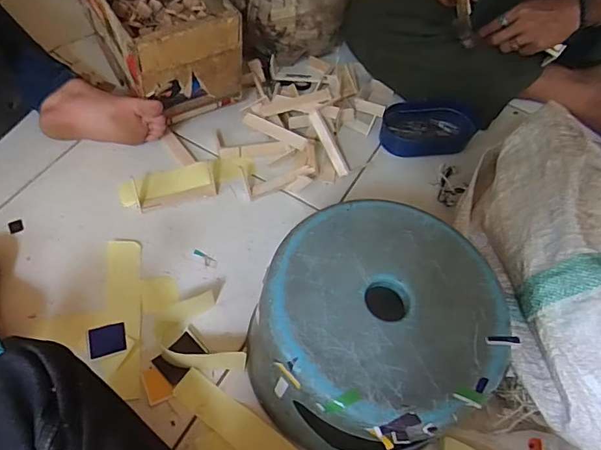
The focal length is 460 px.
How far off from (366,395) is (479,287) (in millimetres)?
156

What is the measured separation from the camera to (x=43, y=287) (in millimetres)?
567

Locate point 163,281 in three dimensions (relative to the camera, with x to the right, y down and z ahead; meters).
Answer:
(-0.179, 0.074, 0.590)

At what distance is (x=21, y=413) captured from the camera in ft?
1.10

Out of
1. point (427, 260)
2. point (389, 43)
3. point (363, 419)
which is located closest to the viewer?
point (363, 419)

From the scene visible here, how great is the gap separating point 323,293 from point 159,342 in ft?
0.76

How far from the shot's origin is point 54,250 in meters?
0.60

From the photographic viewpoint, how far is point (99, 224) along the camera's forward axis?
2.044ft

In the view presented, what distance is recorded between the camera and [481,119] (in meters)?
0.81

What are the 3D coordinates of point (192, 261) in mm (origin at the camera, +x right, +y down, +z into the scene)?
(-146, 49, 612)

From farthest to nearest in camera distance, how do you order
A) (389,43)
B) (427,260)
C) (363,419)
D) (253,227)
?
(389,43) → (253,227) → (427,260) → (363,419)

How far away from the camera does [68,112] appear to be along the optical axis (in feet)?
2.19

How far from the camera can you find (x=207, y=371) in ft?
1.75

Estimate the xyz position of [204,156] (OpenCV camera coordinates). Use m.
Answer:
(-0.148, -0.106, 0.701)

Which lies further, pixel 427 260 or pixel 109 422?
pixel 427 260

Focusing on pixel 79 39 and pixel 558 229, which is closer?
pixel 558 229

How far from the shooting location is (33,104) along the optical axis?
69.7 cm

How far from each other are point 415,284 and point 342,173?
296mm

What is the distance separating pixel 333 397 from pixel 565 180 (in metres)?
0.34

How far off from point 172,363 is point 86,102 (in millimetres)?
408

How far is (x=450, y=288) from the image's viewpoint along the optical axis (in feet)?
1.48

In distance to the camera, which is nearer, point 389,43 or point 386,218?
point 386,218

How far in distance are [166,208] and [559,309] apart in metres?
0.49
